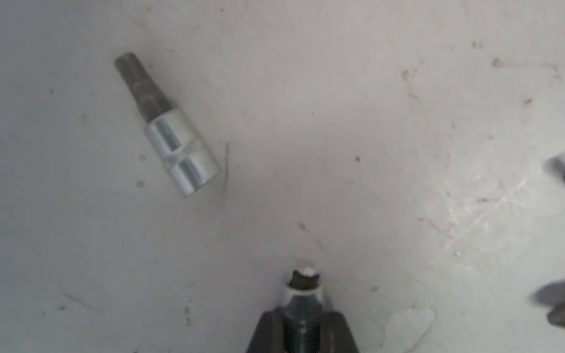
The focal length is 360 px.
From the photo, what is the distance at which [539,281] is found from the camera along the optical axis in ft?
0.303

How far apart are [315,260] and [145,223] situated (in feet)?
0.150

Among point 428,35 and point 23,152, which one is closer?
point 428,35

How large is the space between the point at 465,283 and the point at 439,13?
6.5 centimetres

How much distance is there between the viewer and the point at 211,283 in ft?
0.339

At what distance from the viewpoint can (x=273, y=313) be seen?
0.098 metres

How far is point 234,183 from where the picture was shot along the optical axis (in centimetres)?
9.5

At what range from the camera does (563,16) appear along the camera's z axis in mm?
74

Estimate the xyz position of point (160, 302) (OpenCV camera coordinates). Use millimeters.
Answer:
(-33, 31, 107)

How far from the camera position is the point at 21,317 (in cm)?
11.3

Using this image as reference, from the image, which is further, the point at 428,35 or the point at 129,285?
the point at 129,285

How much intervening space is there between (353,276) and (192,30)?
0.234 feet

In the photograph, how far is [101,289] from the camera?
0.108m

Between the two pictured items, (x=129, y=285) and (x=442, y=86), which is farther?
(x=129, y=285)

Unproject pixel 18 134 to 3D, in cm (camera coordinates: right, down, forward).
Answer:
(-6.8, -1.1, 9.8)

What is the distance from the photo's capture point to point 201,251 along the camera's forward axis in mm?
101

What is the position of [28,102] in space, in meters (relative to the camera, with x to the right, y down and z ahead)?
(-0.065, -0.018, 0.095)

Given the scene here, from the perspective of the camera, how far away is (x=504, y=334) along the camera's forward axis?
0.320 ft

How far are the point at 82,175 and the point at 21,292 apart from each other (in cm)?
3.9

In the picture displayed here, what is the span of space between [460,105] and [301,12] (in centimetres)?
4.3

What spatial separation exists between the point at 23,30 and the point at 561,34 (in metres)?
0.129
